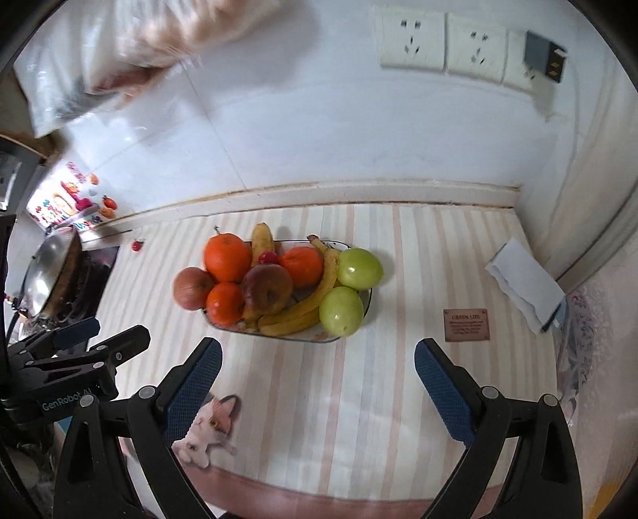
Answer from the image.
Query: what is distance between the spot at 364,375 and the spot at 291,112
[cm] Leave out the unit.
Result: 38.2
Query: What distance is the spot at 385,414 from the camera at, in cm? Leave out the unit.
Result: 26.9
Query: What is the distance between the camera and the spot at 322,61, in cm? Leave out the unit.
Result: 22.9
Query: Need to know how much deeper the spot at 304,191 is than the spot at 364,375. [cm] Leave out the unit.
Result: 13.8
Query: the depth at the spot at 315,367, in cm? Leave out the unit.
Result: 31.8
Query: What depth does the camera see the spot at 300,403 at, in cm? Leave out the unit.
Result: 29.6
Query: Given 55 cm, is the spot at 291,112 nearer the camera than that? True or false?
Result: True.
